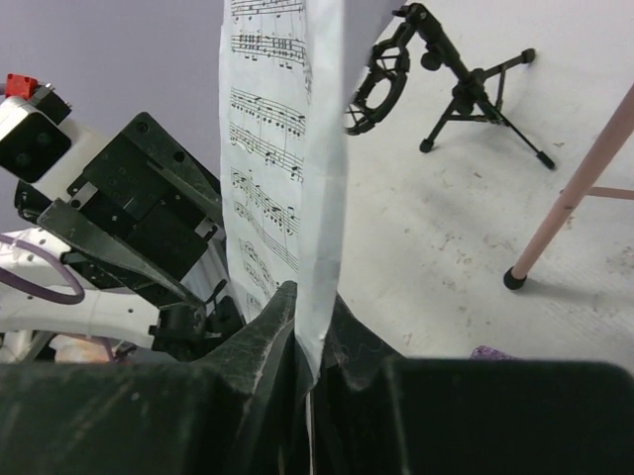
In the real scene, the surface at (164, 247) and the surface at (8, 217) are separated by 608 mm, point to point.
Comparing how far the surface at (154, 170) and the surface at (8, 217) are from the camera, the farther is the surface at (8, 217).
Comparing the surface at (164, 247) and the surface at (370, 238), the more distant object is the surface at (370, 238).
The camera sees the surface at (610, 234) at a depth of 398 mm.
